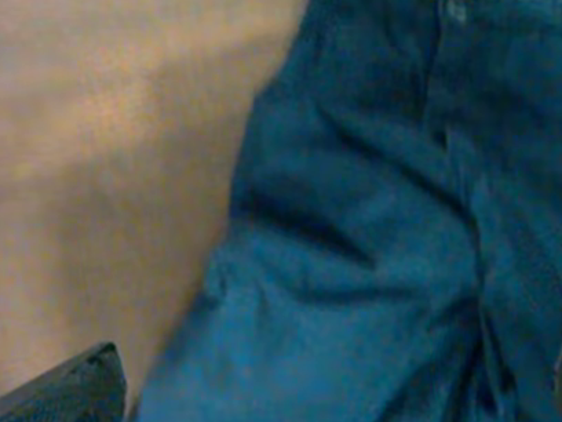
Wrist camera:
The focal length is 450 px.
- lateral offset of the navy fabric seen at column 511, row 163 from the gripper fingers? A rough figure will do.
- 11 centimeters to the right
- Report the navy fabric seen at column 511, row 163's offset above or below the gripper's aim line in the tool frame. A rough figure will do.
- 3 centimeters down
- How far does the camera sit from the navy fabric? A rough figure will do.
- 30 centimeters
